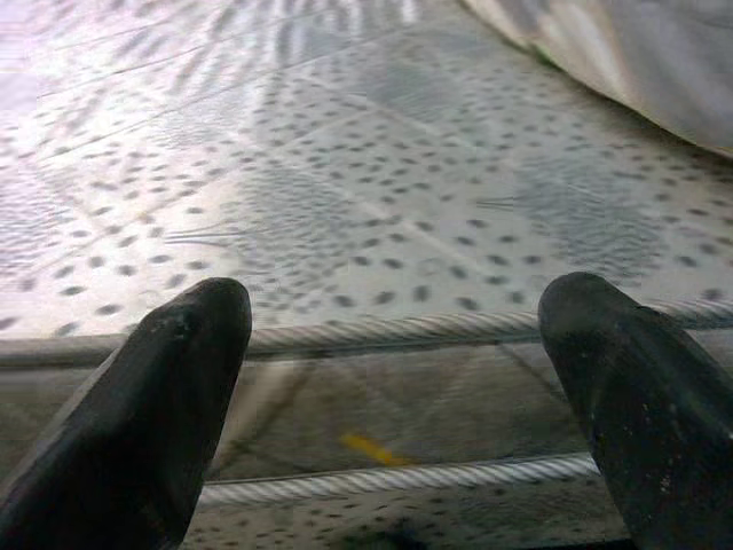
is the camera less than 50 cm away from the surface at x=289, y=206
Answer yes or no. yes
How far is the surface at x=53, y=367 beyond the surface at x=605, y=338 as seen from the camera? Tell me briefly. In this image, the surface at x=53, y=367 is behind the surface at x=605, y=338 by roughly 10.1 cm.
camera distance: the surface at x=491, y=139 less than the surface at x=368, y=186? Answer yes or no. no
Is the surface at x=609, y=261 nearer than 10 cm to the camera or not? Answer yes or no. no
